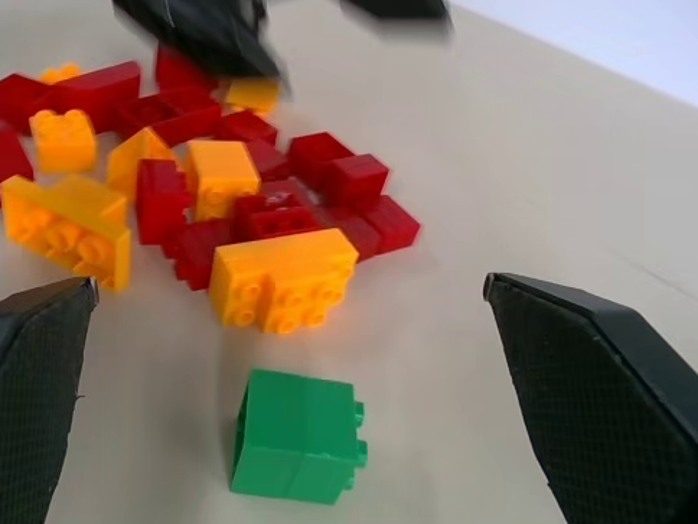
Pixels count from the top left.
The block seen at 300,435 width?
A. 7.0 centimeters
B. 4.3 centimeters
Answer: B
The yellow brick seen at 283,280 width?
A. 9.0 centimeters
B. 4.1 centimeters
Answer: B
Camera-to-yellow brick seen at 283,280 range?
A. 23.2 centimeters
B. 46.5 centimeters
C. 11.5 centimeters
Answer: A
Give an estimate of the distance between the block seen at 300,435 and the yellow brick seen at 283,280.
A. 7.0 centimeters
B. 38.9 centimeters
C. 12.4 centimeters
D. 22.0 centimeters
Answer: A
